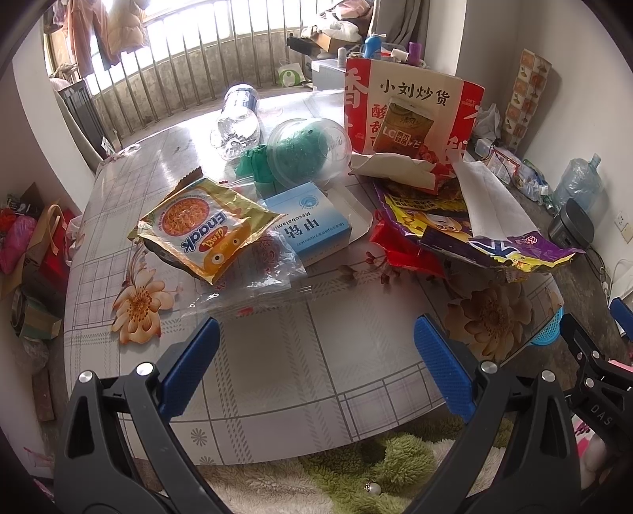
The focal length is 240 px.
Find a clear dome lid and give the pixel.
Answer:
(309, 150)

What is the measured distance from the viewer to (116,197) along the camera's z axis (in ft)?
0.982

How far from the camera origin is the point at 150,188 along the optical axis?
30.0 cm

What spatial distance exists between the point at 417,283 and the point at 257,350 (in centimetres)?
14.7

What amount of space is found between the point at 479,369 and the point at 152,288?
0.874 ft

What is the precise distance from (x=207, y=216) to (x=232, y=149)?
150 millimetres

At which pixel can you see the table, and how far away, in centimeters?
(276, 395), 15.3 centimeters

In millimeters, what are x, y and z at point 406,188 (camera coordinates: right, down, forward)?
(100, -71, 257)

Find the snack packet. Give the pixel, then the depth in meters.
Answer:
[206,225], 0.182 meters

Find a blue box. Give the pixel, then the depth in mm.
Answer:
(312, 221), 207 mm

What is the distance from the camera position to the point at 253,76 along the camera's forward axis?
1.805m

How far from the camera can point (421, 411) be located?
141 millimetres

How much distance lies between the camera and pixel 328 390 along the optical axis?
0.155m

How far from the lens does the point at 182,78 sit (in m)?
1.507

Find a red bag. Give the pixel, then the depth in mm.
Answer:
[452, 114], 229 mm

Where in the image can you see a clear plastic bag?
(257, 276)

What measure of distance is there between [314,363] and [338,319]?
4.0 centimetres

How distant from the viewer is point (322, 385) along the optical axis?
6.20 inches

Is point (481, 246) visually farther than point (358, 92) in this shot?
No

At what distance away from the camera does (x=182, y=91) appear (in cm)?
160.5

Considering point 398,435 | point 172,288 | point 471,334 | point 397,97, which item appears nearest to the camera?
point 398,435

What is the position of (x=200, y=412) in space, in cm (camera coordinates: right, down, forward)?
(-9.1, 12.5, 14.1)

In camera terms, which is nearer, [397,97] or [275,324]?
[275,324]
